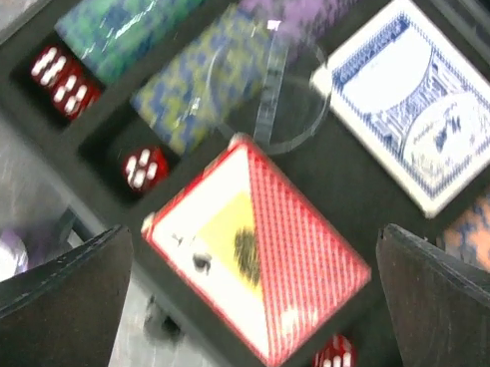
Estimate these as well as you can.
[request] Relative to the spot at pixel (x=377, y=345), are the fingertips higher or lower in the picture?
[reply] The fingertips are higher in the picture.
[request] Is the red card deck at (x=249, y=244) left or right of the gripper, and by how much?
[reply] The left-right offset of the red card deck at (x=249, y=244) with respect to the end effector is 2 mm to the left.
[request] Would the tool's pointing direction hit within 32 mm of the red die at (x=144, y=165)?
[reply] No
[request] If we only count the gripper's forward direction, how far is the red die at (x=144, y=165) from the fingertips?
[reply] The approach-axis offset between the TCP and the red die at (x=144, y=165) is 62 mm.
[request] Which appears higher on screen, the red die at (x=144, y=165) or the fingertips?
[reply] The red die at (x=144, y=165) is higher in the shot.
